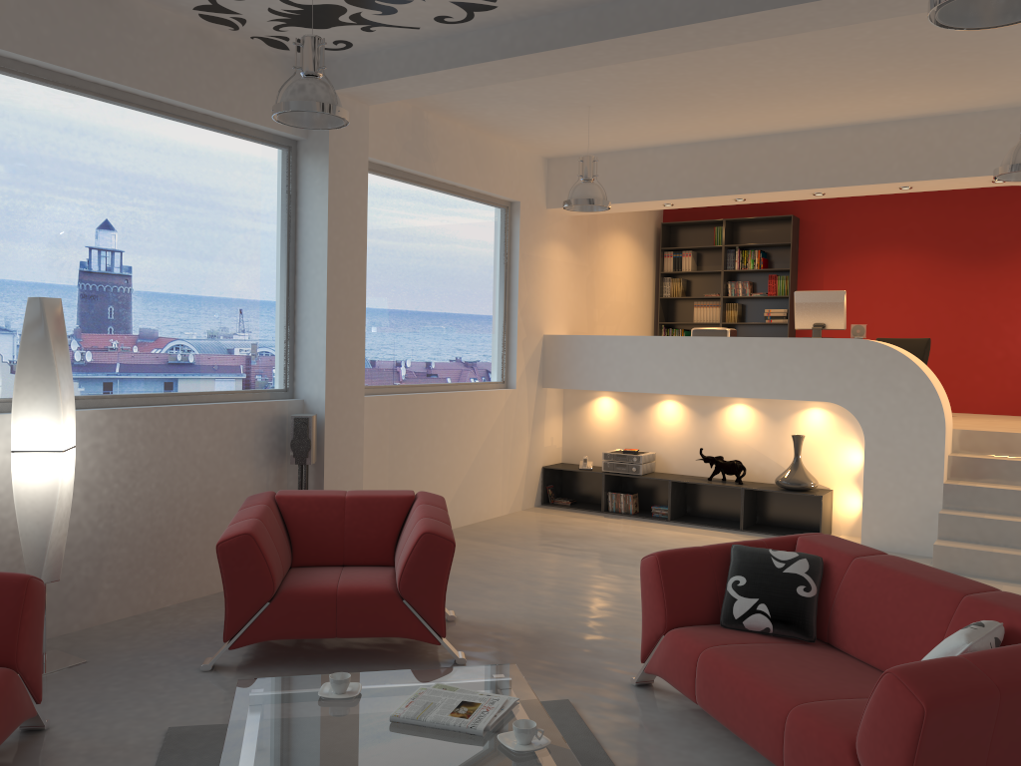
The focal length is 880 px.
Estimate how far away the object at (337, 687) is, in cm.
327.3
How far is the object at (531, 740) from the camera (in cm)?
289.1
